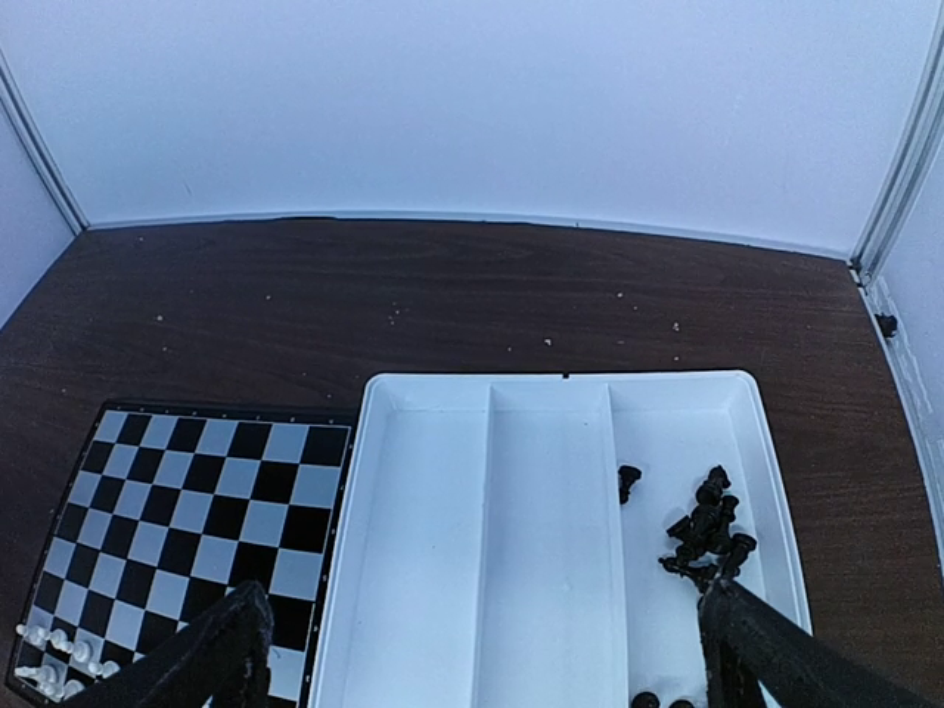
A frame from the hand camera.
From the tips of the fingers, how far forward along the approach axis is the white plastic tray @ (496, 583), in cm? A rough figure will do. Leave out the unit.
Answer:
14
